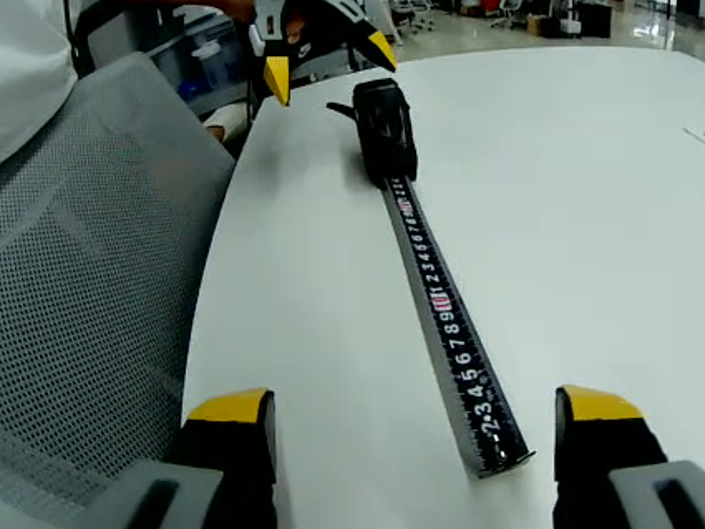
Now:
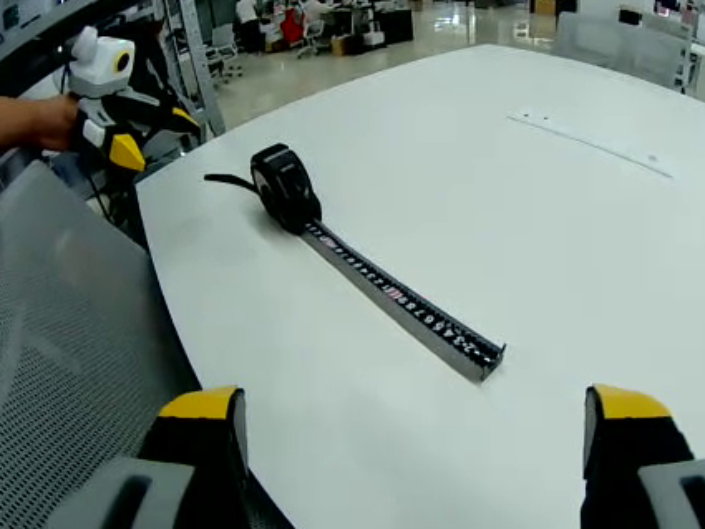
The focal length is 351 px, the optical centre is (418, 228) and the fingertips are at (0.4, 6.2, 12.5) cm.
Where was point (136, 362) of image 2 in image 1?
[165, 260]
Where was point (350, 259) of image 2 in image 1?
[417, 237]
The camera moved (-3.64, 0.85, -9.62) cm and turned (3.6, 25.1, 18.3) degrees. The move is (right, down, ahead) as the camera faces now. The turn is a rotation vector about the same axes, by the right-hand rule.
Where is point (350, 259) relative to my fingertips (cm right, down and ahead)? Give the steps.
Same point in image 1: (417, 237)
Lens distortion: small
With the camera's turn undone = (417, 237) rotated by (-3.6, -25.1, -18.3) degrees = (262, 287)
Parallax in x = 262 - 350 = -88 px
Pixels from centre = 262 - 418 = -156 px
Depth = (focal length * move right - pixels from centre * move ahead) / parallax = (351 * (-3.64) - (-156) * (-9.62)) / (-88) = (-1277.64 - 1500.72) / (-88) = -2778.36 / (-88) = 31.6 cm
Right of the camera = (x - centre x) * depth / focal length = (350 - 418) * 31.6 / 351 = -6.1 cm
Down from the camera = (y - centre y) * depth / focal length = (259 - 228) * 31.6 / 351 = 2.8 cm
From the fingertips = (right, down, depth) - fingertips = (-6.1, 2.8, 31.6) - (0.4, 6.2, 12.5) = (-6.5, -3.4, 19.1) cm
Would closing now pinch that exact spot? no
